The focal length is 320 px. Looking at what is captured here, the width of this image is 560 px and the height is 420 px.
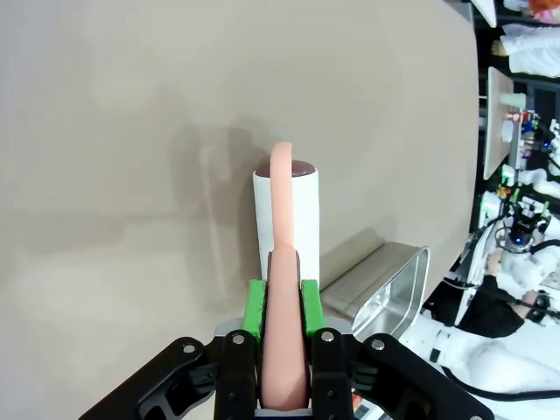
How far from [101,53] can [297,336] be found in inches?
6.55

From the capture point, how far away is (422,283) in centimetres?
39.3

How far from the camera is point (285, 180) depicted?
0.15m

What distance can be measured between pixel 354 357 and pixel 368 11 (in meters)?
0.32

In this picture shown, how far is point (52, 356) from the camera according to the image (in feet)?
0.47

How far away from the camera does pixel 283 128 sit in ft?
0.77

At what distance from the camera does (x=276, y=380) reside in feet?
0.32

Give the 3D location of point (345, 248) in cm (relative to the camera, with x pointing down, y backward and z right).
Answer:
(3.5, -33.2, 7.0)

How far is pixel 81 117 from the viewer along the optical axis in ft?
0.45

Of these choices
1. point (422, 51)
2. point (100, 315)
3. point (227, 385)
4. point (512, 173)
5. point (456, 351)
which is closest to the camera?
point (227, 385)

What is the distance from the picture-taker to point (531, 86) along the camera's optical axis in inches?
120.17

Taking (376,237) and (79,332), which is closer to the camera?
(79,332)

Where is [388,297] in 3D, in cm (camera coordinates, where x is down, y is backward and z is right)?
(12.0, -43.1, 15.8)

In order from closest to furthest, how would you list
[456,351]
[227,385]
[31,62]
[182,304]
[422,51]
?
[227,385], [31,62], [182,304], [422,51], [456,351]

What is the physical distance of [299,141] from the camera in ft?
0.82

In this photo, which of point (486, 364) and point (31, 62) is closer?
point (31, 62)

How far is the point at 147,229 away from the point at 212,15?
0.462 feet

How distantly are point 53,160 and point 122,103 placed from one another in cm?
4.8

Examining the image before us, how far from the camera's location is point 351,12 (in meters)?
0.26

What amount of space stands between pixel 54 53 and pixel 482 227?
1.97 m

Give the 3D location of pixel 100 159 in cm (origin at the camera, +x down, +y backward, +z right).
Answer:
(-3.0, -15.0, -9.6)

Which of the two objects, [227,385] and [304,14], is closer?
[227,385]

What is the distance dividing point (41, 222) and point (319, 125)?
0.22 meters
